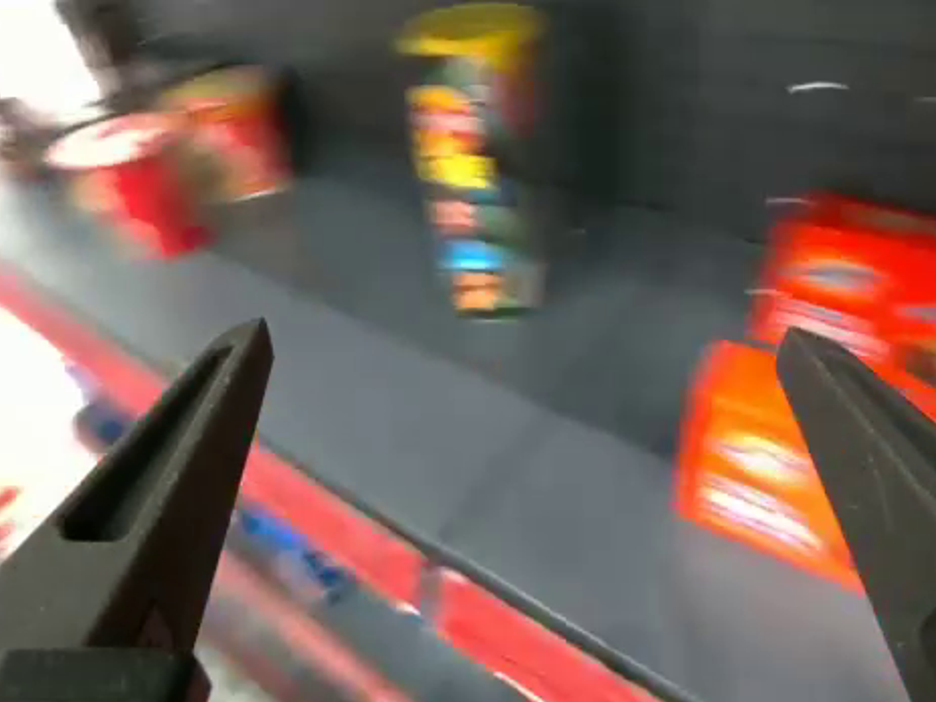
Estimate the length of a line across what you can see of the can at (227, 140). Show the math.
Real size ≈ 11.5 cm
Opposite edges: (214, 72), (239, 199)
Size in pixels = √((239 - 214)² + (199 - 72)²) = 129 px
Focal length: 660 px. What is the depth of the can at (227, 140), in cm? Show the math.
Distance from the camera = focal length · real size / size in pixels = 660 · 11.5 / 129 = 58.8 cm
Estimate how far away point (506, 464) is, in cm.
40.2
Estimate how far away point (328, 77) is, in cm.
58.8
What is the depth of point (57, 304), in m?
0.570
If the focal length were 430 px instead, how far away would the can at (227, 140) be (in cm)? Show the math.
Distance from the camera = focal length · real size / size in pixels = 430 · 11.5 / 129 = 38.3 cm
